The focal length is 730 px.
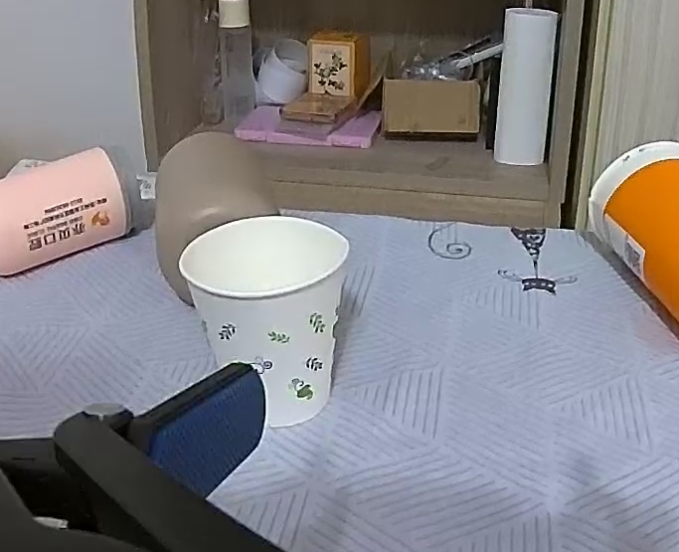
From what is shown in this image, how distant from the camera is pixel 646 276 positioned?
0.403 meters

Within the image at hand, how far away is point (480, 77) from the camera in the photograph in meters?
0.885

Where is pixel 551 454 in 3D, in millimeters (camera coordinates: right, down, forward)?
(92, 81, 316)

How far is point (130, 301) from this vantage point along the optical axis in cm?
43.4

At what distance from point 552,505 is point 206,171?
26.2 cm

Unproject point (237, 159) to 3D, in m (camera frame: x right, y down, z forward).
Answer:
(-0.062, -0.068, 0.437)

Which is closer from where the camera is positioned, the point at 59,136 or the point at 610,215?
the point at 610,215

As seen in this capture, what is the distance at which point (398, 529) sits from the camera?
0.931 feet

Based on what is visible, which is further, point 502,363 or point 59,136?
point 59,136

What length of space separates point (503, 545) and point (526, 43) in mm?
608

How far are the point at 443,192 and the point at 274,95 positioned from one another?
1.041 feet

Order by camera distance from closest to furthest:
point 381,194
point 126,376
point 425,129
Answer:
point 126,376, point 381,194, point 425,129

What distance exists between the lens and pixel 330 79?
0.943m

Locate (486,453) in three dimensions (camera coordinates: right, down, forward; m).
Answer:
(0.063, 0.080, 0.321)

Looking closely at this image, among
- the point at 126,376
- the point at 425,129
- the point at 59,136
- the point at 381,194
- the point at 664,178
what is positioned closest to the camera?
the point at 126,376

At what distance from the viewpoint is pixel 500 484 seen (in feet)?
0.993

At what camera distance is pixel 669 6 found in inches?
22.92

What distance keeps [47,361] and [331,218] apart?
22.7cm

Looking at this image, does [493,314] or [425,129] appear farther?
[425,129]

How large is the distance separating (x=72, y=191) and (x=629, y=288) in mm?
357

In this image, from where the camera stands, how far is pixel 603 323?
40.2 cm

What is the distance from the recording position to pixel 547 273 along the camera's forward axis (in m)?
0.454

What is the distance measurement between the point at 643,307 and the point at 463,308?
10.8cm
